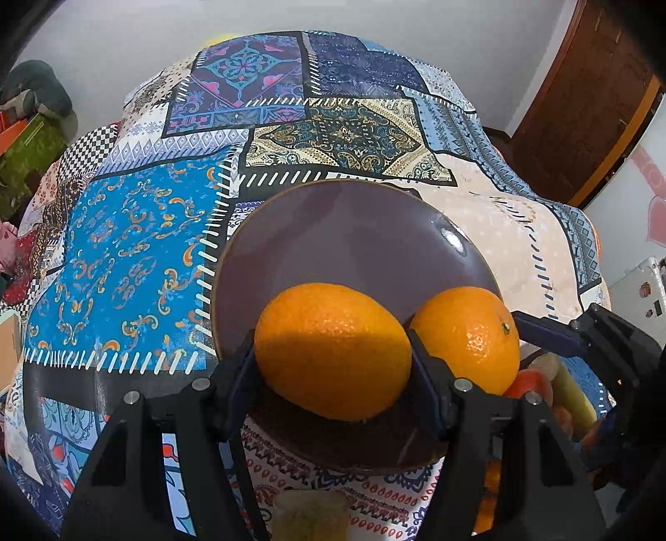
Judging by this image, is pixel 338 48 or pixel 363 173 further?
pixel 338 48

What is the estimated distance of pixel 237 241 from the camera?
14.2 centimetres

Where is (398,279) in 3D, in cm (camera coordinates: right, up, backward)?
(4.2, -0.7, -16.4)

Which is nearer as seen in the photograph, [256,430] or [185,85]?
[256,430]

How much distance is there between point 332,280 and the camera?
157 mm

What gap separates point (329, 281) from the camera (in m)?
0.156

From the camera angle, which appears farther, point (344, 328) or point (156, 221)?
point (156, 221)

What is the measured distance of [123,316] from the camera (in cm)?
12.2

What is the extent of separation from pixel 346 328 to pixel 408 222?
0.433 ft

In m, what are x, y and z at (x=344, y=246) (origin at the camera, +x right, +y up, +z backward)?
(0.007, 0.015, -0.172)

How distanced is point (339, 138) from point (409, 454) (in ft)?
1.019

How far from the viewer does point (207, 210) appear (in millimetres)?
193

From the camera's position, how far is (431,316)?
11.4 cm

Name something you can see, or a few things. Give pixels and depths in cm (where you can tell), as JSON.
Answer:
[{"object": "green-yellow stalk", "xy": [575, 400]}, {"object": "dark purple plate", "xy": [353, 241], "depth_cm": 17.4}]

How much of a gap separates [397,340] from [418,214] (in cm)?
13.2

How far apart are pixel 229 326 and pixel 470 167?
0.374 metres

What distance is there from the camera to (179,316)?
13.0cm

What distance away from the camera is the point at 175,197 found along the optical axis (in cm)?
19.2
